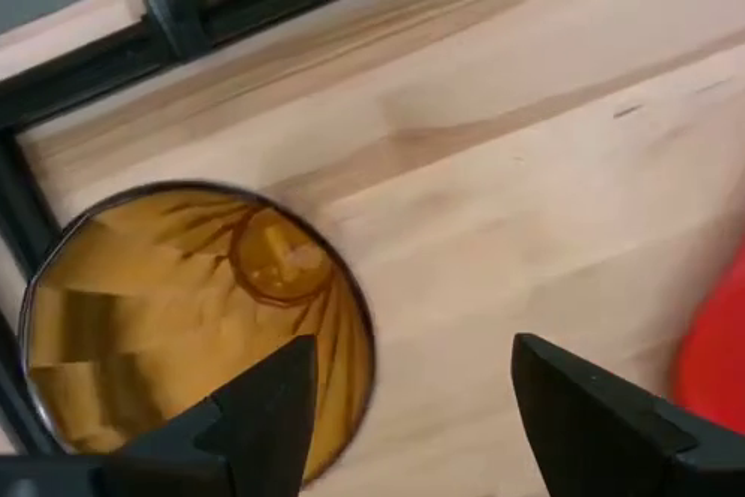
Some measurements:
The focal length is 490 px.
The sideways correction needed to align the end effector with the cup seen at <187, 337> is 12.4 cm left.
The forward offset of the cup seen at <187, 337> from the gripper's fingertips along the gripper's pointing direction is 16.2 cm.
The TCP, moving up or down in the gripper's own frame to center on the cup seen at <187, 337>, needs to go 8.0 cm down.
